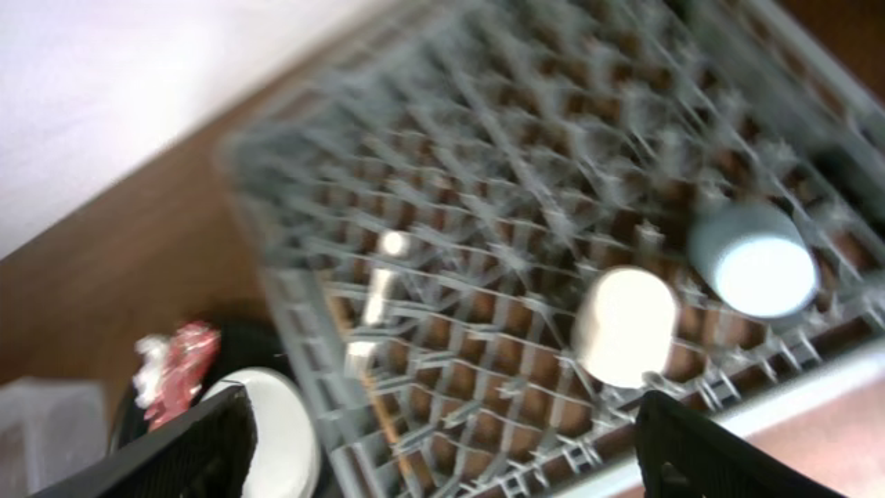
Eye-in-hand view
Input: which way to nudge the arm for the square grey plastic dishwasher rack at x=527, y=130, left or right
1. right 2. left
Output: 1
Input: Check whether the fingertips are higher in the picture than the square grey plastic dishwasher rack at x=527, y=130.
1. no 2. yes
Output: 1
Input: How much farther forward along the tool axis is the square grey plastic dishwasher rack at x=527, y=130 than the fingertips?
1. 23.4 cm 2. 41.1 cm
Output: 2
